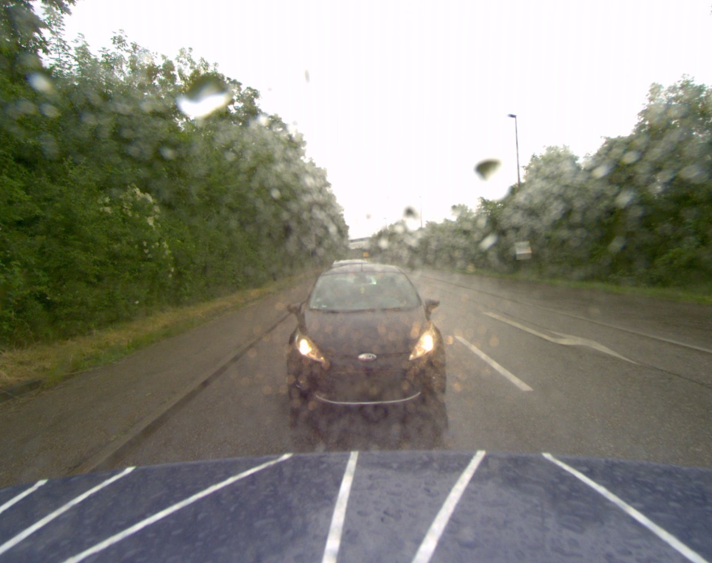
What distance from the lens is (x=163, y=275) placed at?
9864 mm

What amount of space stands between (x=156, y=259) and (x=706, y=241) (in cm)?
1685

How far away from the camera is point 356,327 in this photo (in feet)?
13.7

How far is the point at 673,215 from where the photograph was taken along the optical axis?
47.8 feet

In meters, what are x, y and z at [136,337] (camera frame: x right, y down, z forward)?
(-4.64, 1.16, 7.95)

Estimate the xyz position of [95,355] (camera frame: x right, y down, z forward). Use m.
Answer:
(-4.58, 1.29, 6.63)

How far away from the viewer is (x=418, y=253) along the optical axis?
60.2 m

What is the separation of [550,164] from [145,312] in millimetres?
19431

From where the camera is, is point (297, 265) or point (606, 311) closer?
point (606, 311)

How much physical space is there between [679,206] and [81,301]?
702 inches

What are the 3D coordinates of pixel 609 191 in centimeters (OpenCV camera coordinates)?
(1050, -373, 1536)

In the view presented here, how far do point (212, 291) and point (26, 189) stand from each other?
678cm

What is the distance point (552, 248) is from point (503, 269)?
35.1 feet

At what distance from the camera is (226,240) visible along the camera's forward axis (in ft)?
50.6

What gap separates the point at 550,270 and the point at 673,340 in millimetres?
13636

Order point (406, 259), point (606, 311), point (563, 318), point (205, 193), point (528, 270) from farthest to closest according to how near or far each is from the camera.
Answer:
point (406, 259), point (528, 270), point (205, 193), point (606, 311), point (563, 318)

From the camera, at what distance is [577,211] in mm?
21994

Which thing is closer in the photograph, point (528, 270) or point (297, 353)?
point (297, 353)

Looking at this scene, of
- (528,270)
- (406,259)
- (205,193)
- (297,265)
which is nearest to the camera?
(205,193)

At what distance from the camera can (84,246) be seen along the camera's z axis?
7.47 m

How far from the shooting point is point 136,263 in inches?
357

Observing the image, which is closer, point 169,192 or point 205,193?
point 169,192

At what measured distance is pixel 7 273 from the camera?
588 cm
